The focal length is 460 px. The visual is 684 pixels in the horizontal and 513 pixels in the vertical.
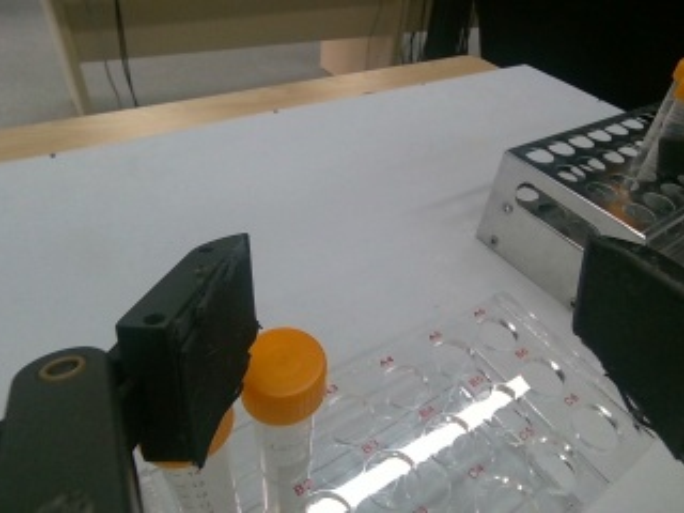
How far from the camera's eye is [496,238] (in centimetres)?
32.5

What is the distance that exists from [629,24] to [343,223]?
112.3 cm

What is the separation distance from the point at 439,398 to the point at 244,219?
21.9 cm

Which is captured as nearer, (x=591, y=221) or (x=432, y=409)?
(x=432, y=409)

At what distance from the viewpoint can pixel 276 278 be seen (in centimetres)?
29.6

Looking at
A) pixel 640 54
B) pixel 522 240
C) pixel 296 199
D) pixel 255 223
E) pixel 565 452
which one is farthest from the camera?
pixel 640 54

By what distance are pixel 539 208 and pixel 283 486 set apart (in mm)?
238

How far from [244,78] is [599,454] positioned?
227.1 centimetres

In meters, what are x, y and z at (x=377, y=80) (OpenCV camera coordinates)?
(0.046, -0.229, 0.598)

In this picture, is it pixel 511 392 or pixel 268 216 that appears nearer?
pixel 511 392

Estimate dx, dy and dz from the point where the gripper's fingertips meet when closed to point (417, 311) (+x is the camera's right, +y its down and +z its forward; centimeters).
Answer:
(3.0, 2.7, 17.2)

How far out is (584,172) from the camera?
0.281m

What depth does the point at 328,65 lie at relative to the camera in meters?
2.311

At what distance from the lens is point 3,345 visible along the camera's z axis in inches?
9.66

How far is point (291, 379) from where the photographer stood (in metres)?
0.105

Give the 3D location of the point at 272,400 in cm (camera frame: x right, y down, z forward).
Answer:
(-1.5, 3.2, 10.3)

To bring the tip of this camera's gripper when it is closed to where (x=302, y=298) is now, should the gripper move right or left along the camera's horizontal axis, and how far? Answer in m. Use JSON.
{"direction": "left", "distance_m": 0.040}

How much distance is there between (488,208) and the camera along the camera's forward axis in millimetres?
322

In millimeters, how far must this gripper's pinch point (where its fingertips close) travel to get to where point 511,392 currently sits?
82

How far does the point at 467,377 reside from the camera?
16.9 cm

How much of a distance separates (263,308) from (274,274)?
2.9 centimetres

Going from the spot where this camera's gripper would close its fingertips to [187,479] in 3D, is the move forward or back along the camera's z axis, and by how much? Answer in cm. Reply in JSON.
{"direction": "back", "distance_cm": 2.1}

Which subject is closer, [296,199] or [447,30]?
[296,199]

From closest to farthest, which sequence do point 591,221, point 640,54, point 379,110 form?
point 591,221 < point 379,110 < point 640,54

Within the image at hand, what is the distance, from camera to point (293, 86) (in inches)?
22.23

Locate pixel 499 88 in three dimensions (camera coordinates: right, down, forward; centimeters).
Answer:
(19.8, -21.1, 57.0)

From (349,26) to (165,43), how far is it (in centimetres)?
64.2
